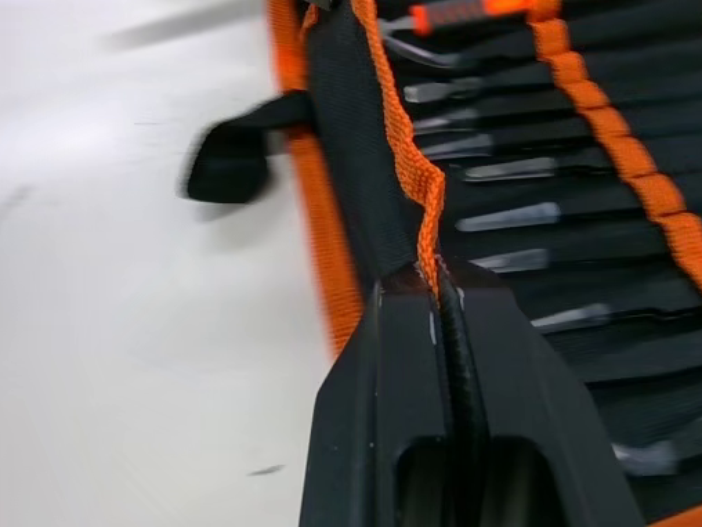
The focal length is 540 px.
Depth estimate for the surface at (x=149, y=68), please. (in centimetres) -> Approx. 19.6 cm
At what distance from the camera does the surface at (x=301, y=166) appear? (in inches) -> Approx. 6.6 in
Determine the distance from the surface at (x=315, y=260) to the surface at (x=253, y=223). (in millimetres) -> Approx. 22 mm
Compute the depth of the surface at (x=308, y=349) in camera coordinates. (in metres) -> Approx. 0.133 m
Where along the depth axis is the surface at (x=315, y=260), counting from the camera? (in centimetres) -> Approx. 14.9 cm
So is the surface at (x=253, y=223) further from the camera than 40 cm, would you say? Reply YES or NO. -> NO
